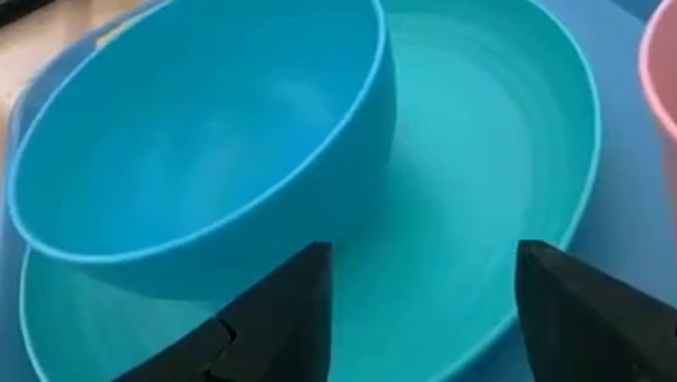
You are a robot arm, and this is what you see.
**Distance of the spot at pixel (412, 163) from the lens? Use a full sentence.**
The camera depth at the spot at pixel (412, 163) is 10.5 in.

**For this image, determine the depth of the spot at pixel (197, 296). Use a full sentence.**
From where the picture was taken, the spot at pixel (197, 296) is about 7.8 in away.

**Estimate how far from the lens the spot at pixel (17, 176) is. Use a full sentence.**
Looking through the camera, the spot at pixel (17, 176) is about 8.9 in away.

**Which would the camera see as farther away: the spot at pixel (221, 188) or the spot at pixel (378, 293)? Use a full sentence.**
For the spot at pixel (221, 188) versus the spot at pixel (378, 293), the deeper object is the spot at pixel (221, 188).

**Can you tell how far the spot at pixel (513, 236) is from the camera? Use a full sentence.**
The camera depth at the spot at pixel (513, 236) is 8.6 in.

